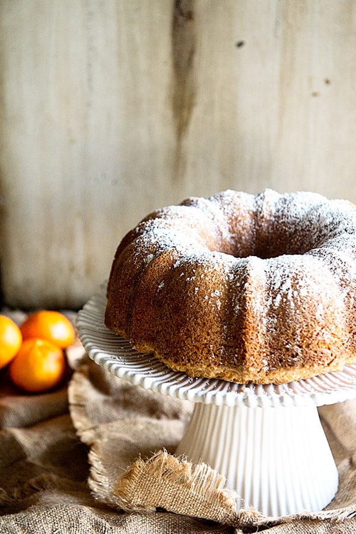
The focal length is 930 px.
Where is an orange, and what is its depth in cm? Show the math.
Position in the image: (37, 366)
Opposite edges: (13, 382), (62, 350)
Apparent span = √((62 − 13)² + (382 − 350)²) = 59 px
Actual span ≈ 5.6 cm
Distance = focal length × actual span / apparent span = 930 × 5.6 / 59 = 88.3 cm
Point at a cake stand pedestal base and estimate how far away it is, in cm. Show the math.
Position in the image: (265, 455)
Opposite edges: (188, 424), (336, 484)
Apparent span = √((336 − 188)² + (484 − 424)²) = 160 px
Actual span ≈ 12.6 cm
Distance = focal length × actual span / apparent span = 930 × 12.6 / 160 = 73.2 cm
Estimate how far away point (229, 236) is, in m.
0.80
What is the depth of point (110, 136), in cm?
100.2
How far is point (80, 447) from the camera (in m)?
0.84
